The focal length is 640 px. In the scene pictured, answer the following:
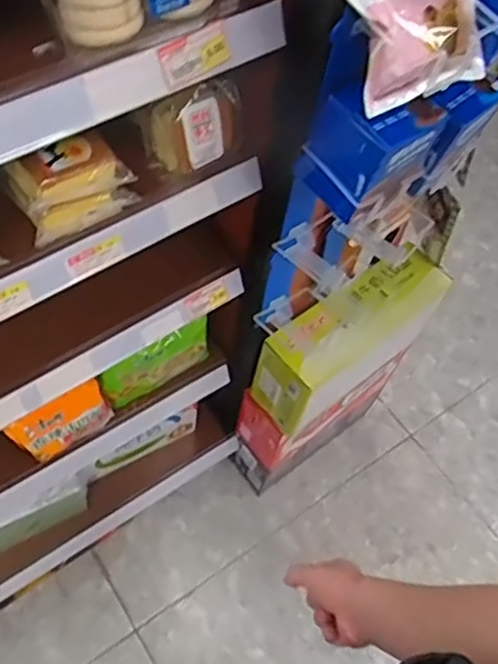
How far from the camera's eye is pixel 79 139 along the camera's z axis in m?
0.632

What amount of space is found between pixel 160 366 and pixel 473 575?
0.949m

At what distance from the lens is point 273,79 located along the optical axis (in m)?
0.733

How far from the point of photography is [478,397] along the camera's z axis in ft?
5.910

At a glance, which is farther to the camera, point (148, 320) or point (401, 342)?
point (401, 342)

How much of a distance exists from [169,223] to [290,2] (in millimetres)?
258

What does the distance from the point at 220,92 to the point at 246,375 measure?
0.651m

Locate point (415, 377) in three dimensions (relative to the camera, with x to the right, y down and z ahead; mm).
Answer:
(451, 121, 1796)

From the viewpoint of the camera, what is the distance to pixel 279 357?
1067 millimetres

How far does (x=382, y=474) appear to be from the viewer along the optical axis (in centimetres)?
165.3

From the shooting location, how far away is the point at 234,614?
1465 millimetres

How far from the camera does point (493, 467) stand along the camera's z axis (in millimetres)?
1692

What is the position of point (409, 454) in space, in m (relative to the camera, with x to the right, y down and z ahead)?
(0.405, 0.309, 1.689)

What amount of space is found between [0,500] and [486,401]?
127.9cm

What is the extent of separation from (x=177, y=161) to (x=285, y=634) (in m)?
1.141

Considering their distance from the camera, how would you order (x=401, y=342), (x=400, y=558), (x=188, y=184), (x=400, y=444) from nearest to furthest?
(x=188, y=184), (x=401, y=342), (x=400, y=558), (x=400, y=444)

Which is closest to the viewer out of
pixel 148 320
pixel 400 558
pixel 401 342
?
pixel 148 320

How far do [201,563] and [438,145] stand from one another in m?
1.145

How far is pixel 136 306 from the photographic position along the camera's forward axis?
1.068 m

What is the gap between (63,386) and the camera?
87.5 cm

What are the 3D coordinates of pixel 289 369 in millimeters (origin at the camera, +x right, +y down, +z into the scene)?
(65, 61, 1066)

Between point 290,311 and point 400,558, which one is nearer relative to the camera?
point 290,311

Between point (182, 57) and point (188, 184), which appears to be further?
point (188, 184)
